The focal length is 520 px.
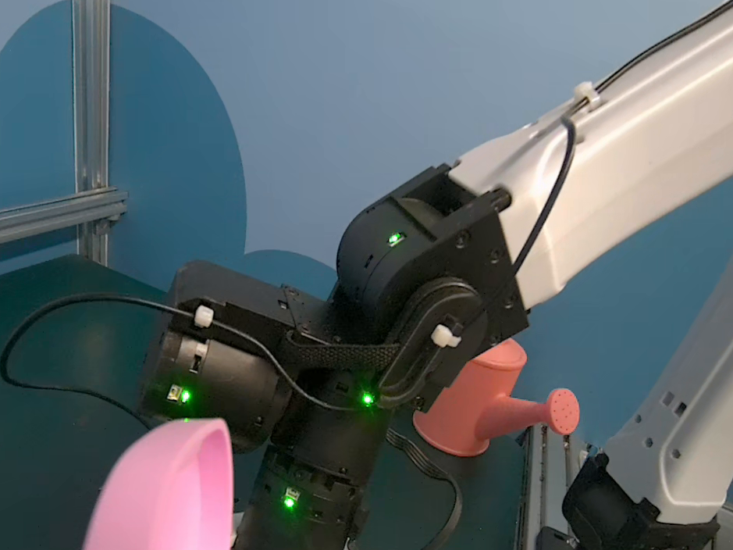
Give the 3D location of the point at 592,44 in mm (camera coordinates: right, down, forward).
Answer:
(213, -200, 584)

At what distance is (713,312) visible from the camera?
344 millimetres

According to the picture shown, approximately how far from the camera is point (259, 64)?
66.9 cm

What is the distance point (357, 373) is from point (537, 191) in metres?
0.10

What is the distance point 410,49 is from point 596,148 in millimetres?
428

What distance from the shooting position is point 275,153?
27.15 inches

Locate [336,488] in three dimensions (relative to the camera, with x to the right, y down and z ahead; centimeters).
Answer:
(-1.5, 9.8, 24.2)

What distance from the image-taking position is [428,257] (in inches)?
8.96

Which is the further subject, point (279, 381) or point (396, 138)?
point (396, 138)

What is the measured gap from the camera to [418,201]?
25.8cm

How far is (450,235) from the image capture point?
0.23m

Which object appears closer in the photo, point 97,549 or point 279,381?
point 97,549

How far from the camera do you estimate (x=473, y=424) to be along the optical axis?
0.57 m

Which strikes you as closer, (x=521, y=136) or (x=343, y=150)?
(x=521, y=136)

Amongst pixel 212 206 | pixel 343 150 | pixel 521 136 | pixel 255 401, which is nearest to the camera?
pixel 255 401

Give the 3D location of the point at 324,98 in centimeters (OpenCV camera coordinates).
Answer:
(-5.4, -18.6, 65.9)

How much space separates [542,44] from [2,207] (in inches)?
25.26

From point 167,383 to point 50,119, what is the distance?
61.6 centimetres

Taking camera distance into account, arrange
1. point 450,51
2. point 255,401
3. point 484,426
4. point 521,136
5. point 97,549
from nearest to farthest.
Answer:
point 97,549 < point 255,401 < point 521,136 < point 484,426 < point 450,51

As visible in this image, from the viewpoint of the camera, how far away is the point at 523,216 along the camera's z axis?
0.23m

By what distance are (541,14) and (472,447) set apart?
0.42 meters

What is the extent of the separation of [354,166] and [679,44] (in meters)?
0.43

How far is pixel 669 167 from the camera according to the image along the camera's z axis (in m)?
0.25
